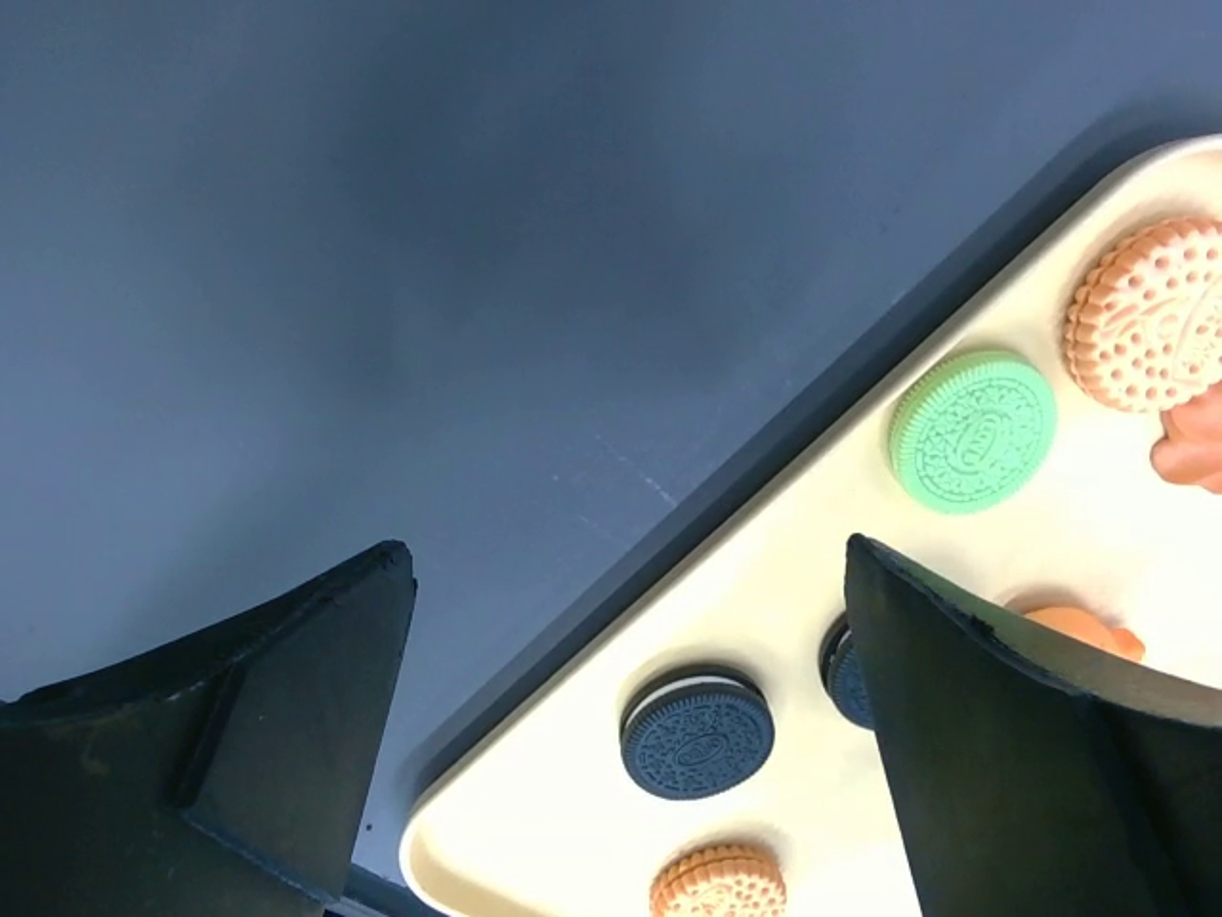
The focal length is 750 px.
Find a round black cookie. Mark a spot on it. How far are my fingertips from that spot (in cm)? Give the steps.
Where the fingertips would meet: pixel (625, 555), depth ≈ 14.9 cm
Round black cookie: pixel (697, 734), depth ≈ 21.6 cm
Forward = object depth − fingertip depth = 21.6 − 14.9 = 6.7 cm
Right of the fingertips ≈ 2.1 cm
Down from the fingertips ≈ 6.1 cm
Straight-line distance = √(forward² + right² + down²) = √(6.7² + 2.1² + 6.1²) = 9.3 cm
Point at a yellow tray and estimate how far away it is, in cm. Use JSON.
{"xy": [537, 830], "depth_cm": 24.1}
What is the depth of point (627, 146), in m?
0.158
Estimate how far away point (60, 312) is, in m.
0.156
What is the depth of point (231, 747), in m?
0.083
